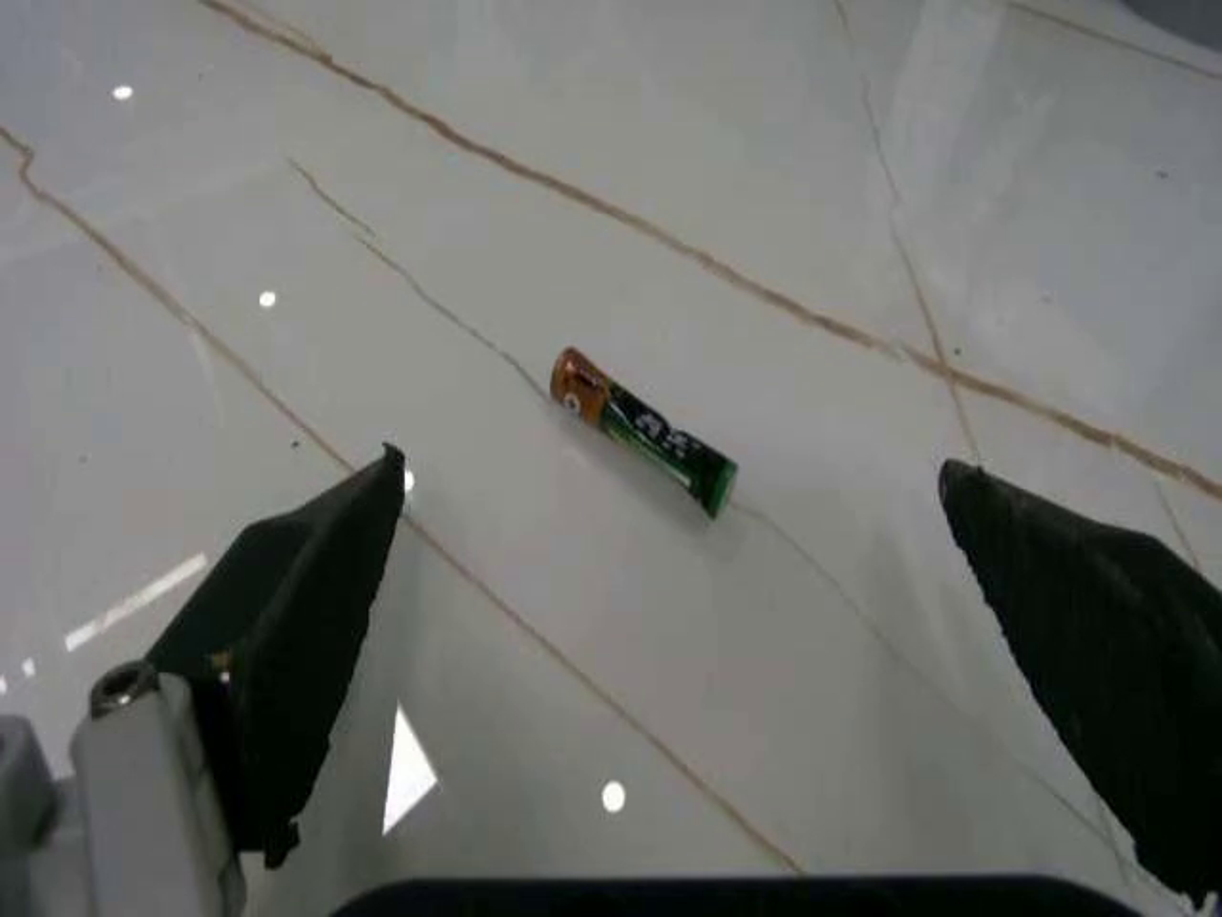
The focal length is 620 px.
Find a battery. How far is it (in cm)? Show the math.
Pixel: (644, 432)
Endpoints: (554, 364), (729, 494)
Size in the image = sqrt((729 - 554)^2 + (494 - 364)^2) = 218 px
Physical size: about 4.4 cm
Depth = focal length * physical size / size in the image = 620 * 4.4 / 218 = 12.5 cm
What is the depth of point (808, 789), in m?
0.101
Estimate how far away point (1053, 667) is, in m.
0.091
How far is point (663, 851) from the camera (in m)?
0.095
